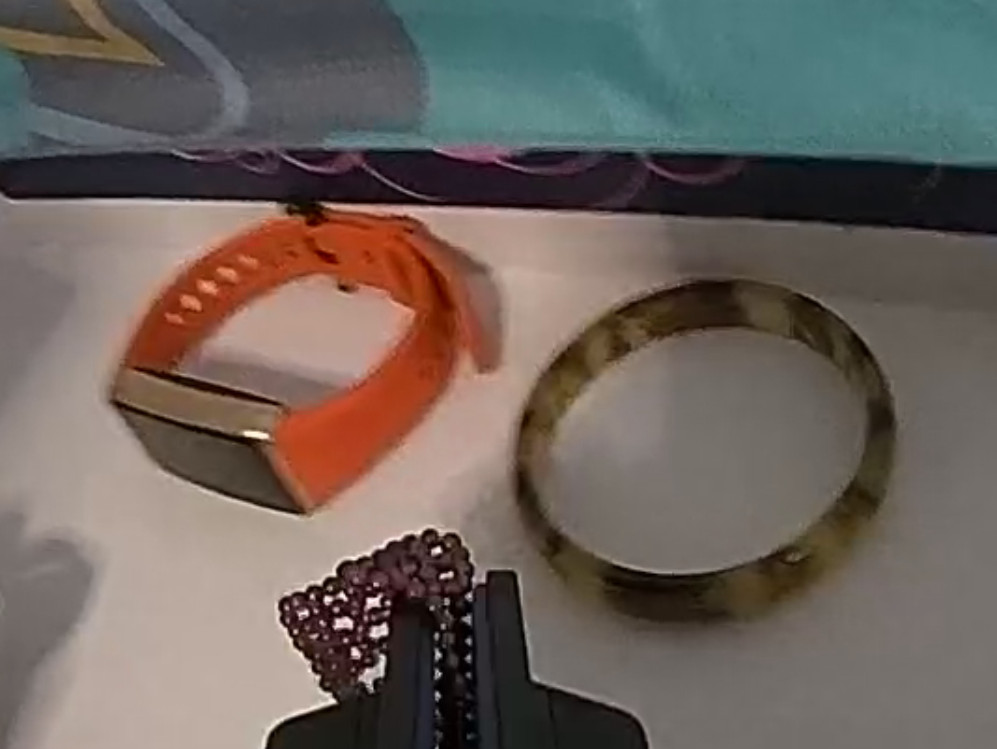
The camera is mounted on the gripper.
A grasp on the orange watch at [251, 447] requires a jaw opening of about 0.066 meters.
